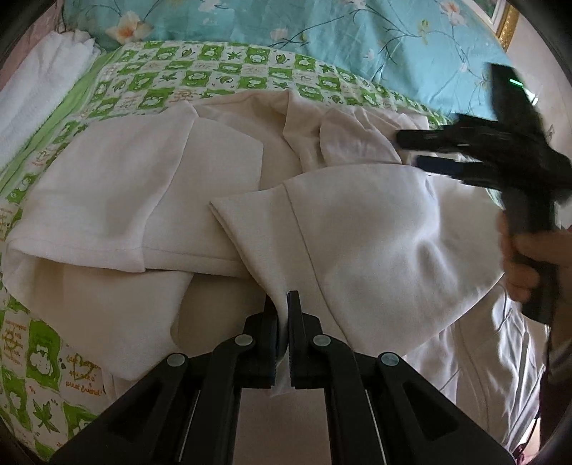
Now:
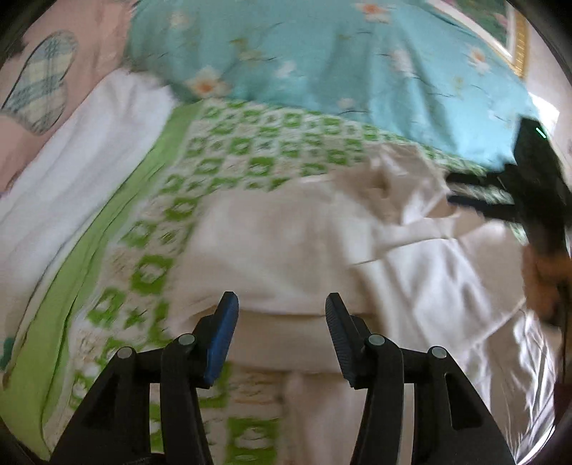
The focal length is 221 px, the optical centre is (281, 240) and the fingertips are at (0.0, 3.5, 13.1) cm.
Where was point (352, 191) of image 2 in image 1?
[254, 110]
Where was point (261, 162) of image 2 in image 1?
[158, 93]
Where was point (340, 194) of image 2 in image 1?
[231, 113]
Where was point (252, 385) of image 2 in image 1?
[79, 365]
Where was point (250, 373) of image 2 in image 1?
[73, 350]
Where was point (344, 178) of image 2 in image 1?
[247, 98]
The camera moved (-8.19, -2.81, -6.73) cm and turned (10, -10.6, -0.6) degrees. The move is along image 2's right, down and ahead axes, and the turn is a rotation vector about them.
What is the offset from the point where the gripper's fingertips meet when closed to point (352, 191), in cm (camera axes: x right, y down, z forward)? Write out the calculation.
In image 1: (254, 110)
Lens distortion: too large to triangulate
Depth ~ 27.4 cm
Right of the camera ~ 9.3 cm
Down from the camera ~ -6.4 cm
From the fingertips = (right, down, depth) - fingertips = (9.3, -6.4, 27.4) - (0.0, 3.5, 13.1) = (9.3, -9.9, 14.3) cm
Between the fingers? no
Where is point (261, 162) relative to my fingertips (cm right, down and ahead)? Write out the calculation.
In image 1: (158, 93)
Lens distortion: too large to triangulate
Depth ~ 32.4 cm
Right of the camera ~ -3.0 cm
Down from the camera ~ -12.0 cm
From the fingertips = (right, down, depth) - fingertips = (-3.0, -12.0, 32.4) - (0.0, 3.5, 13.1) = (-3.0, -15.5, 19.3) cm
Between the fingers? no
